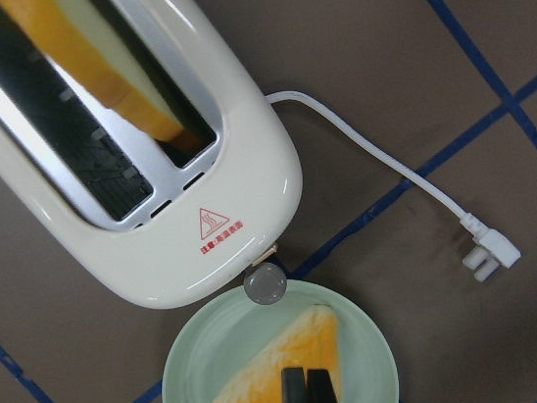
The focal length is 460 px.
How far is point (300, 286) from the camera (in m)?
0.373
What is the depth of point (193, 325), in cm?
37.5
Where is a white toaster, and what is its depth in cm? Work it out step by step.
Pixel: (152, 232)
Edges: (26, 205), (217, 32)
Apparent size = sqrt((217 - 26)^2 + (205 - 32)^2) = 258 px
Physical size: about 12.8 cm
Distance from the camera = focal length * physical size / apparent size = 460 * 12.8 / 258 = 22.8 cm
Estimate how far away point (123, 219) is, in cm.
23.1
